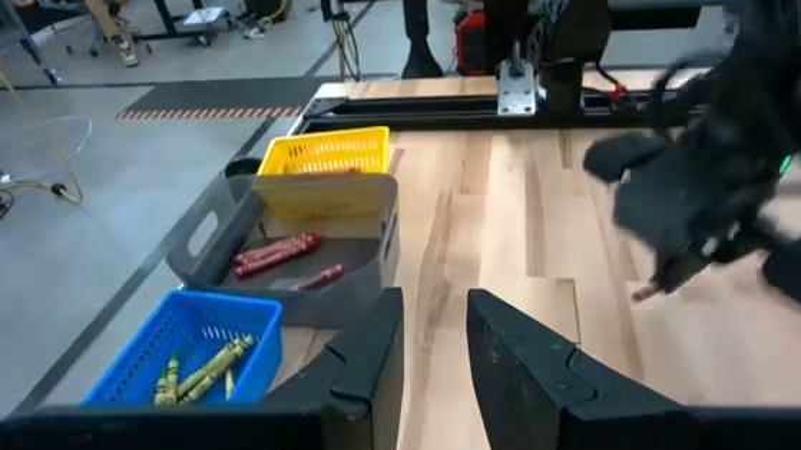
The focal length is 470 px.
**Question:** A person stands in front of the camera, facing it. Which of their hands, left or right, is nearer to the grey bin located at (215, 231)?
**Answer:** Right

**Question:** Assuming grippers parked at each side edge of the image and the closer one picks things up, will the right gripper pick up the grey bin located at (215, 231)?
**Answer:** No

